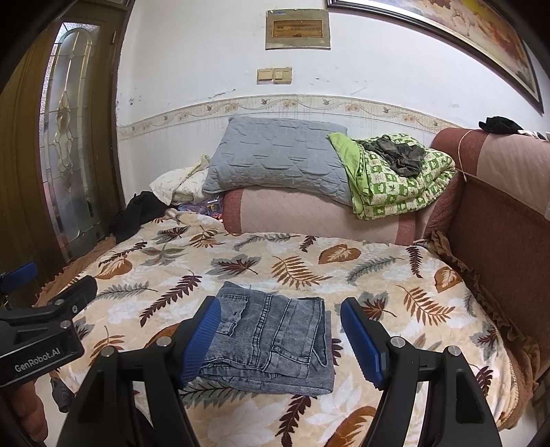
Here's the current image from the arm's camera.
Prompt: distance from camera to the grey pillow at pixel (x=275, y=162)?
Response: 74.0 cm.

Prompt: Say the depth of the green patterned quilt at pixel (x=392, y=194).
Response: 60.7 cm.

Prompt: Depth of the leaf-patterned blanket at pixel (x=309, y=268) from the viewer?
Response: 60.4 cm.

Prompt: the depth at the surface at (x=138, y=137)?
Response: 103.0 cm.

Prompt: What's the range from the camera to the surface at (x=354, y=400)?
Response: 25.4 cm.

